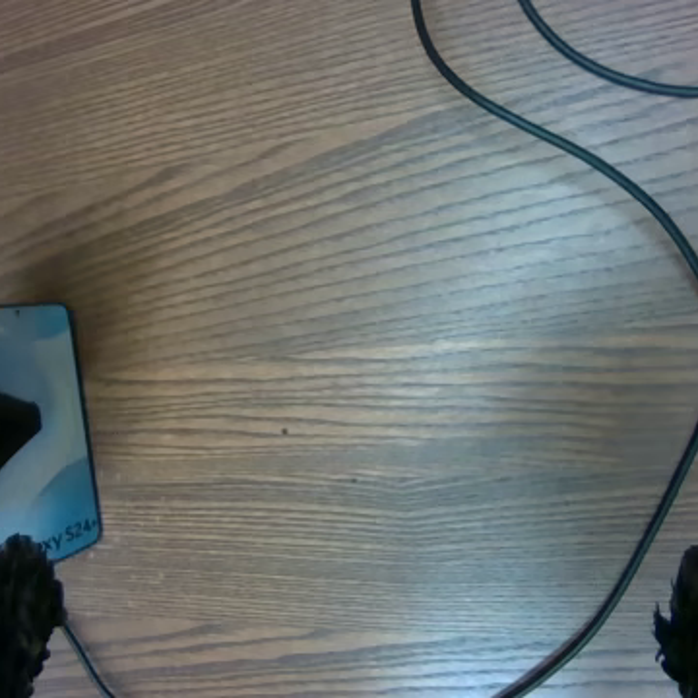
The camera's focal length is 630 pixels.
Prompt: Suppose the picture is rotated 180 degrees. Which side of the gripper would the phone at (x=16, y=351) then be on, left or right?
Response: Right.

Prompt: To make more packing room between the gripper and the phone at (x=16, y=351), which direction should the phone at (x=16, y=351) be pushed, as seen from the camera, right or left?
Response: Left.

